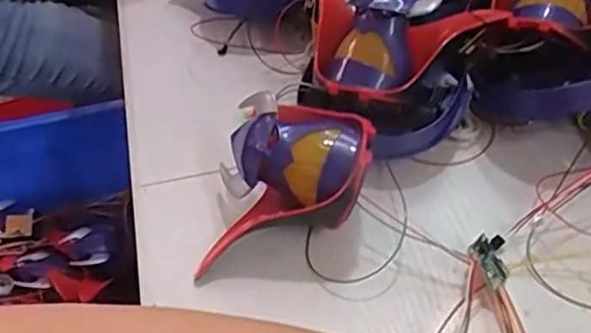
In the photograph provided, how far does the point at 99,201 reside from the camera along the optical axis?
729mm

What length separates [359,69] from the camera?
40.0 cm

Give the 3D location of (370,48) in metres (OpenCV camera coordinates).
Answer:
(0.044, -0.070, 0.396)

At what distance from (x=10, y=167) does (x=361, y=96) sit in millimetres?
462

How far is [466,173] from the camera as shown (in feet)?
1.332

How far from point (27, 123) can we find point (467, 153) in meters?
0.469

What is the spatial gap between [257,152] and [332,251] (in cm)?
6.8

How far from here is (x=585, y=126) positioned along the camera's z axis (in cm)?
40.5

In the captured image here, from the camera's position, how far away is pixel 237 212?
0.381 metres

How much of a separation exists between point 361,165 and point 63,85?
2.161 ft

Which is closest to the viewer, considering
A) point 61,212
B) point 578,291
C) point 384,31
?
point 578,291

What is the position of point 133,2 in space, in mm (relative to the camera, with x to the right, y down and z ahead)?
(-139, -142, 570)

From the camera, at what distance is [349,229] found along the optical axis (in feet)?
1.204

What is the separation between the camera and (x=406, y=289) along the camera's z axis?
34.5 centimetres

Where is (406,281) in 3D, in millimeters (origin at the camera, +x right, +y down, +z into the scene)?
(58, 60, 346)

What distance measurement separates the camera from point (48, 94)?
889 millimetres

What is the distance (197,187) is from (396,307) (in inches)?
5.66

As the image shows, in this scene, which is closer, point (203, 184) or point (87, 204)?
point (203, 184)

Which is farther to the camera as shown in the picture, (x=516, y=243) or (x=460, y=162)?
(x=460, y=162)

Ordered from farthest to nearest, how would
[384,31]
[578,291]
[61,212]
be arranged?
[61,212] → [384,31] → [578,291]

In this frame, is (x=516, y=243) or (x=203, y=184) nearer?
(x=516, y=243)

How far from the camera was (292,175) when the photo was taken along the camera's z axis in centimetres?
34.7

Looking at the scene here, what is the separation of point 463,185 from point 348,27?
11.7 cm
